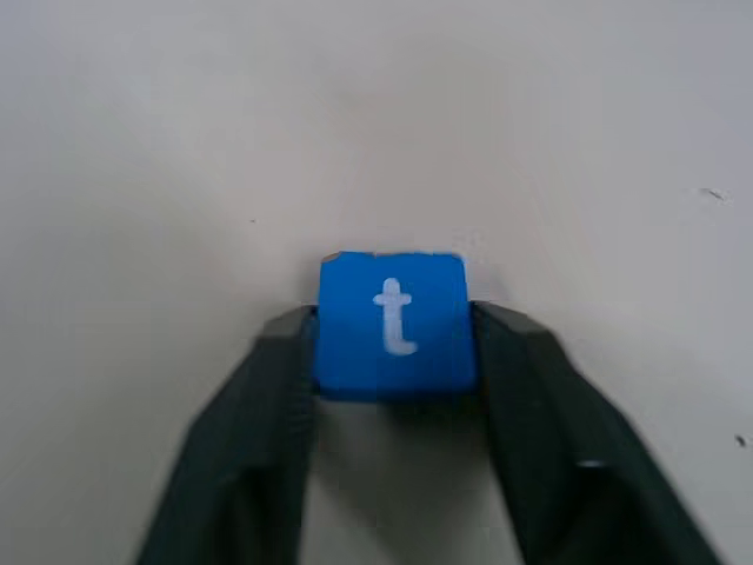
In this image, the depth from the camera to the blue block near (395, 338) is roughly 0.09 metres.
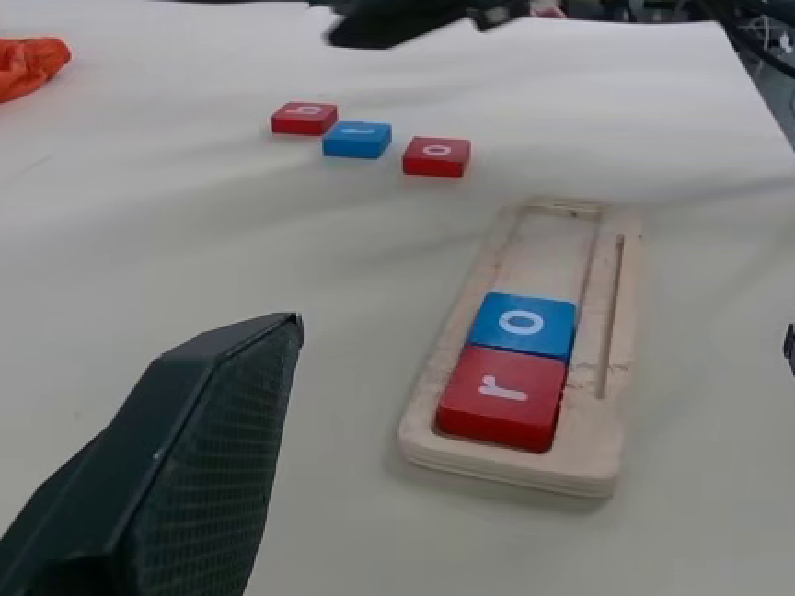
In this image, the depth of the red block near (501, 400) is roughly 0.19 metres.
